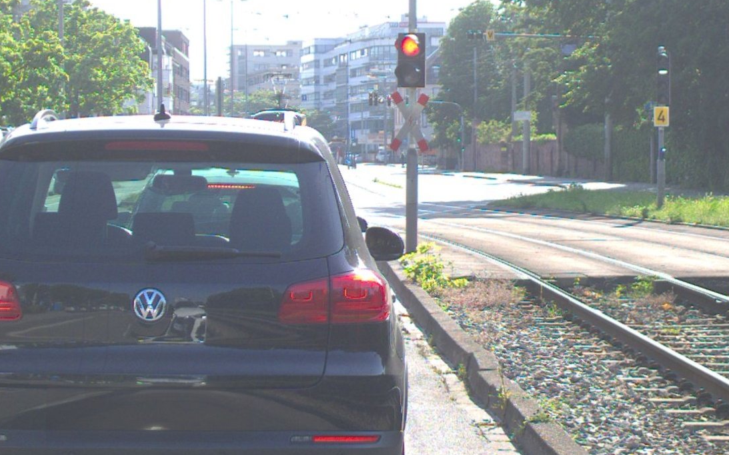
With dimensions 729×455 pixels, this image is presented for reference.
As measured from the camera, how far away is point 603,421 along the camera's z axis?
42.7 feet

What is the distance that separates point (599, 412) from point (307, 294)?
20.7 feet

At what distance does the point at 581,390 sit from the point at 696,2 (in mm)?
56887

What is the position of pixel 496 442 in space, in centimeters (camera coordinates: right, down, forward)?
(72, 117, 1258)

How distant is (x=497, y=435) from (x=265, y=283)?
533 centimetres

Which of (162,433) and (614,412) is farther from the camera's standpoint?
(614,412)

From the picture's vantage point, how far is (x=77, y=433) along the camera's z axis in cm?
730

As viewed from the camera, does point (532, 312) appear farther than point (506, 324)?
Yes

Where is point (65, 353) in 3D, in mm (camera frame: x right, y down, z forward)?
(-990, 415, 7570)

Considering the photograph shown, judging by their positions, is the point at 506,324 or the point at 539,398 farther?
the point at 506,324

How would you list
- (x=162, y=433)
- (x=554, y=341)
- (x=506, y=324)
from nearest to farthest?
(x=162, y=433) < (x=554, y=341) < (x=506, y=324)

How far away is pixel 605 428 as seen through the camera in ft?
41.6

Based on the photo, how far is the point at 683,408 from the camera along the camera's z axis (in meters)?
14.0

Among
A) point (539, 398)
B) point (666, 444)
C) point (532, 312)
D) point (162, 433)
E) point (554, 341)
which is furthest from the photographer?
point (532, 312)

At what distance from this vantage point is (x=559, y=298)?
2462 centimetres

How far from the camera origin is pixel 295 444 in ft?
24.9

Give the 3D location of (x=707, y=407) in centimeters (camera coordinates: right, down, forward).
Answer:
(209, 109, 1400)

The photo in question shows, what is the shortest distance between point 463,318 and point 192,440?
12.3 m

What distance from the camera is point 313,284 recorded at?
7653 millimetres

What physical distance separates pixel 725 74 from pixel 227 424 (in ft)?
207

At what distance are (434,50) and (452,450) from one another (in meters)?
18.7

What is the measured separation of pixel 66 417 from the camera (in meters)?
7.61

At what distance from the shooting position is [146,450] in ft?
24.9
